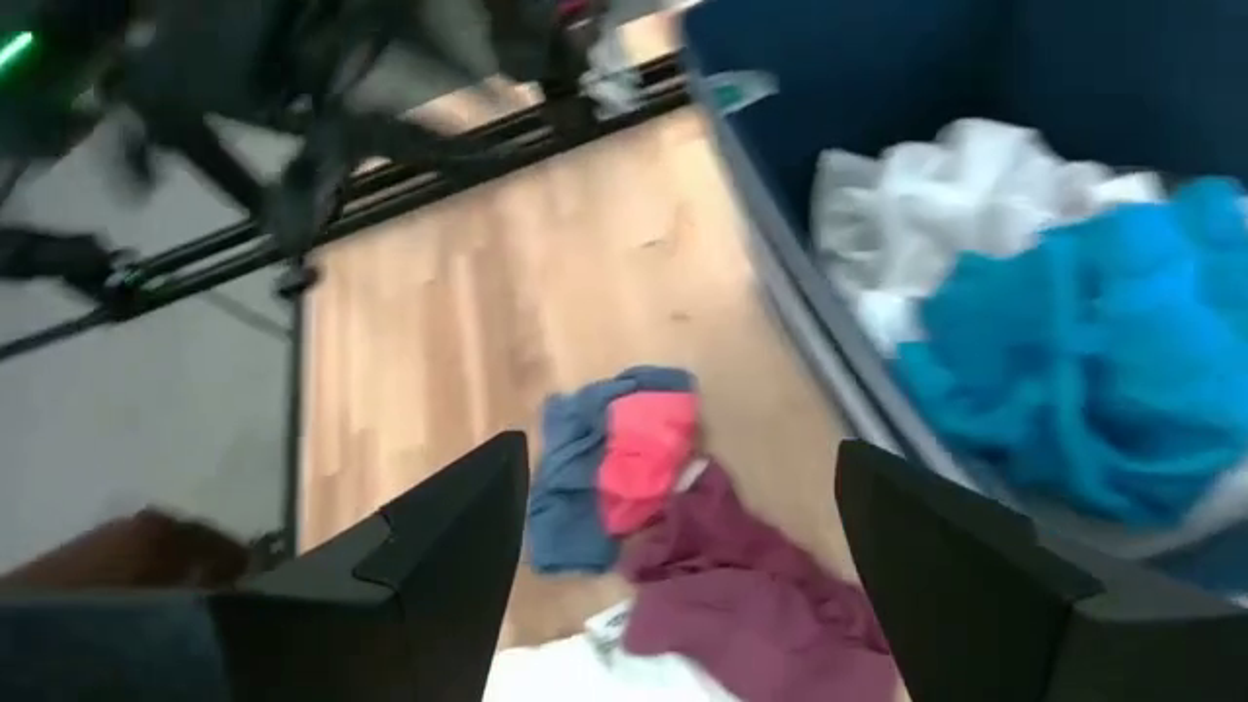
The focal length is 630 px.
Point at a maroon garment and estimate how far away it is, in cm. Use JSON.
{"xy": [743, 607], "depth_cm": 42.2}
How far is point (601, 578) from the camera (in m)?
0.503
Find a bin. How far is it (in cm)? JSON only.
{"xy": [1112, 71], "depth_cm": 40.7}
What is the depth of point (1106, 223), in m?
0.267
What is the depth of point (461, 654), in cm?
7.5
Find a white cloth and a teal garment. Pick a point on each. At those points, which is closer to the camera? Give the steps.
White cloth: pixel (578, 669), depth ≈ 46.5 cm
Teal garment: pixel (1073, 373), depth ≈ 26.8 cm
Comparison: 26.8 < 46.5
Closer to the camera: teal garment
